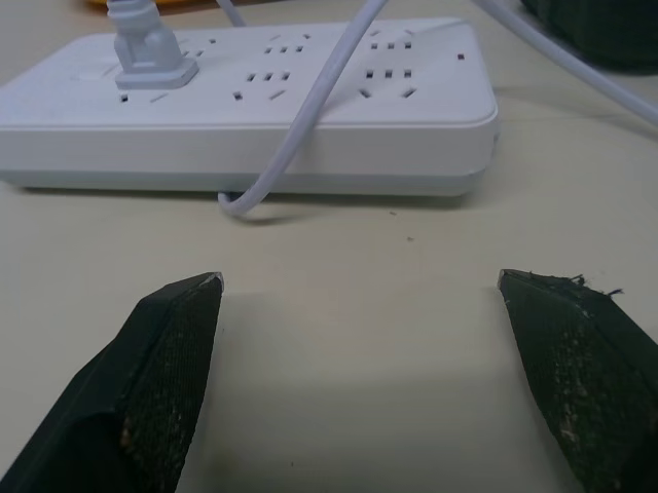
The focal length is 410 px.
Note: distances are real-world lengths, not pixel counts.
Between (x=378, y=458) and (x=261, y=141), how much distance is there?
0.312ft

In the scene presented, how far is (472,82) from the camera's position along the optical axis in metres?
0.135

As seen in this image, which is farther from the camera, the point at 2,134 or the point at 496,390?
the point at 2,134

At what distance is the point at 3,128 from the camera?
0.470 ft

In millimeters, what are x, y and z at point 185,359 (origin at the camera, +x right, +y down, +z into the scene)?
(-27, 21, 76)

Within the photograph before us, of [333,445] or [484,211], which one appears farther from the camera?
[484,211]

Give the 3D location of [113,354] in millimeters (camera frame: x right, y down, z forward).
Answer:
(-34, 17, 64)

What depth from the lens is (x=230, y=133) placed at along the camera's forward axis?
128mm

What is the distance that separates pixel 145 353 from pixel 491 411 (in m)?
0.074

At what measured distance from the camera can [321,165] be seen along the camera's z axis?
130 mm

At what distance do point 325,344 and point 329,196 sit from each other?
0.064 m

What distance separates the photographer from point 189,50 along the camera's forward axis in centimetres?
17.6

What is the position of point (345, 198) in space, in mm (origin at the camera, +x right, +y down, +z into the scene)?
(6, -18, 148)

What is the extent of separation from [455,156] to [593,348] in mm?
73

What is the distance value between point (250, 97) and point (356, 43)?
0.134 ft

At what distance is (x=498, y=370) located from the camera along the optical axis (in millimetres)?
98

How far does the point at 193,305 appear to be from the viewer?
0.082 m

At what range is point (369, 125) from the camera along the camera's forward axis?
12.0 cm

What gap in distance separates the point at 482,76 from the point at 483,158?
0.034m

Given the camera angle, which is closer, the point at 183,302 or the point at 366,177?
the point at 183,302

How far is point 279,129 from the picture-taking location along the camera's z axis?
0.125m
